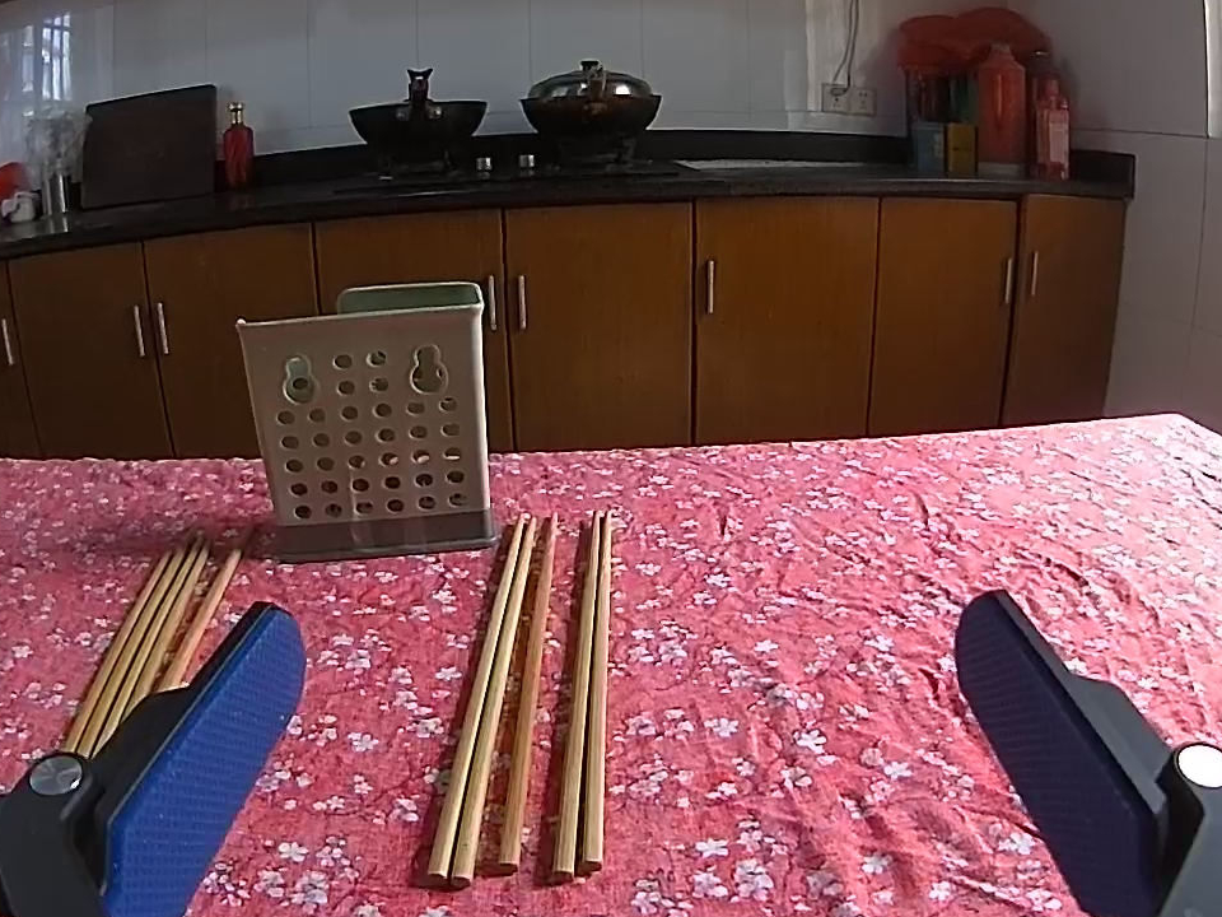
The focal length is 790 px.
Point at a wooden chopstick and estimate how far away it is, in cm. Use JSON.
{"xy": [544, 576], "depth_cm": 40.9}
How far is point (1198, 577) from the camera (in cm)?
37.2
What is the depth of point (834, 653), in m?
0.345
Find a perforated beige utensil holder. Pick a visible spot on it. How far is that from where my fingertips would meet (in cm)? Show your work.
Where the fingertips would meet: pixel (637, 595), depth ≈ 12.9 cm
Perforated beige utensil holder: pixel (367, 398), depth ≈ 40.4 cm
Forward = object depth - fingertip depth = 40.4 - 12.9 = 27.5 cm
Right of the fingertips ≈ -14.2 cm
Down from the fingertips ≈ -2.6 cm
Straight-line distance = √(forward² + right² + down²) = √(27.5² + (-14.2)² + (-2.6)²) = 31.1 cm
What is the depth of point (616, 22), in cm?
195.6
